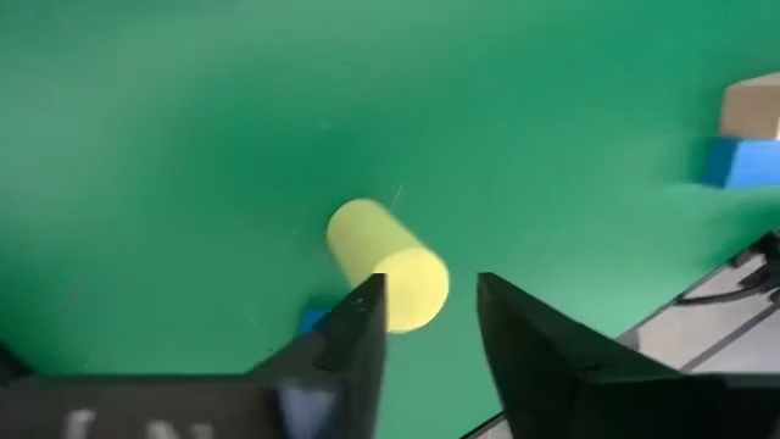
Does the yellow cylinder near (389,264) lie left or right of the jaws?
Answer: left
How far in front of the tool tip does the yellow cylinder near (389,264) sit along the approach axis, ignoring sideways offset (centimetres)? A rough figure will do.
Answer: 1 centimetre
